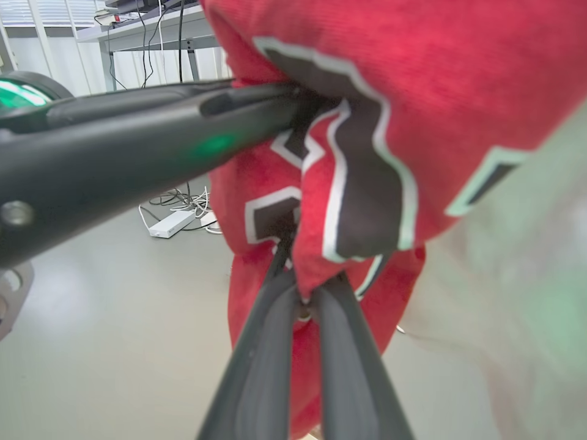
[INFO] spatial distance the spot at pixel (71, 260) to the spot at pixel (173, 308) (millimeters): 577
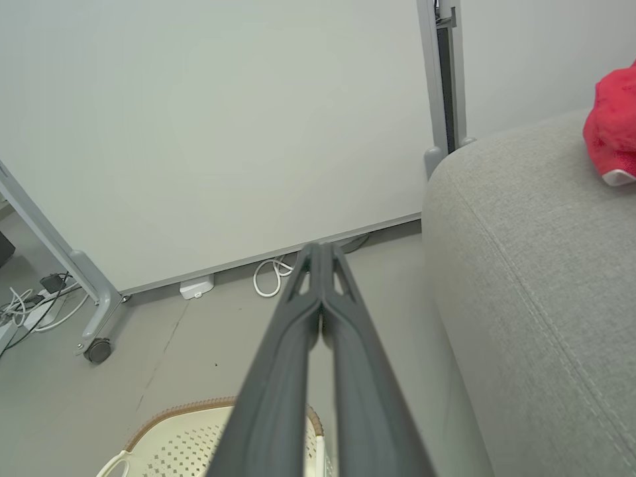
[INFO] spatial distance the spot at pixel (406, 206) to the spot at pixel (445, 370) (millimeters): 402
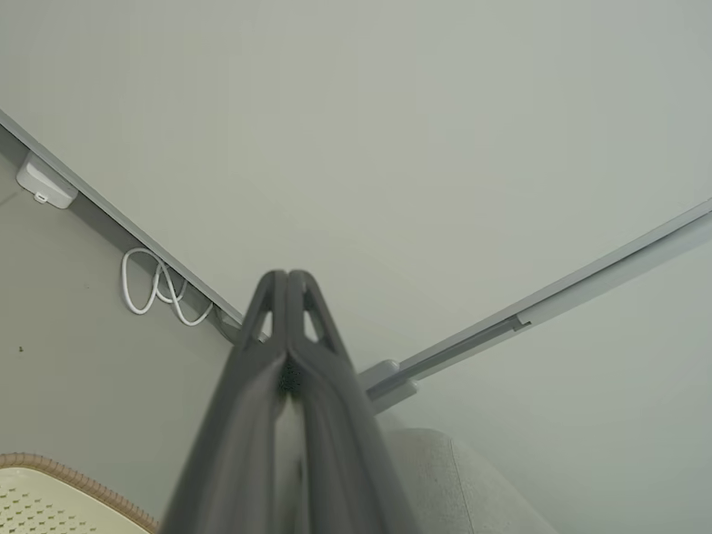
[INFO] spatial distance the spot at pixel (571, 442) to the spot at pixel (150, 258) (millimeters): 1066
